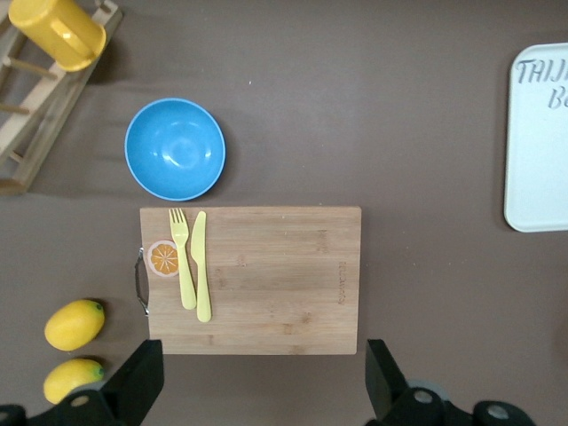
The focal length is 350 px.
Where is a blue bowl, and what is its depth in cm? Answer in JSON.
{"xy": [174, 144], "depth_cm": 49.2}
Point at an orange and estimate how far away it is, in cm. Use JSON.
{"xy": [162, 253], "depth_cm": 51.6}
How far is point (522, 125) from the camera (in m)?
0.495
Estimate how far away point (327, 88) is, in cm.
49.2
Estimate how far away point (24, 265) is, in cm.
53.7
